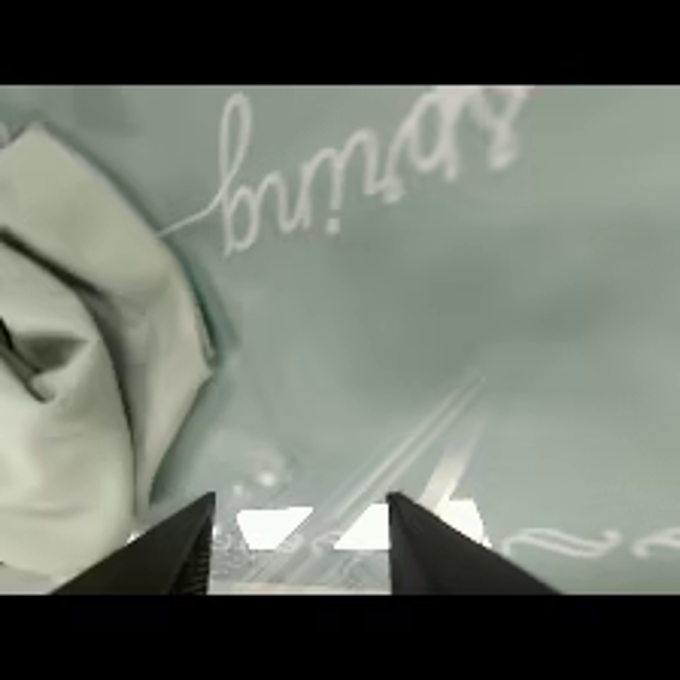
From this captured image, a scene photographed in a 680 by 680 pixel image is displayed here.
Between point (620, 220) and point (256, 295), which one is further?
point (256, 295)

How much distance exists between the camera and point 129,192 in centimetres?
22.9

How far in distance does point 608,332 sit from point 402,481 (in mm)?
81

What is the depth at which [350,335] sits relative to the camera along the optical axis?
0.204 meters

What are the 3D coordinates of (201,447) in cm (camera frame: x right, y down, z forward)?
(-3.6, 2.7, 26.9)

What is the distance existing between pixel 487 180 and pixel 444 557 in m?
0.086

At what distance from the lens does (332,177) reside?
0.604ft

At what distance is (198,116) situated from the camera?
7.85 inches

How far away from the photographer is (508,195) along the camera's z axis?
16.1 centimetres

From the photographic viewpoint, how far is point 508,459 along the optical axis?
0.193 metres

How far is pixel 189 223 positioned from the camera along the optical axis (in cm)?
22.0

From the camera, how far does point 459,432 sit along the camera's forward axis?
19.8cm

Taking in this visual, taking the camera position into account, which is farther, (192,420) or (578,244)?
(192,420)

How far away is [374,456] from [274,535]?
6.8 centimetres

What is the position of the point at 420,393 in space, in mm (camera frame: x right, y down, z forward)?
(36, 4, 199)

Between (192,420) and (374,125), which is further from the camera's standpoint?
(192,420)

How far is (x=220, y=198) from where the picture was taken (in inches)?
8.22

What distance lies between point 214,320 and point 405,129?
94 mm

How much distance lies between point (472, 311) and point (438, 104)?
51 millimetres

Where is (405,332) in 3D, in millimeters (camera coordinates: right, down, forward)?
(30, -13, 193)

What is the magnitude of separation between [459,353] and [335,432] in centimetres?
5.5
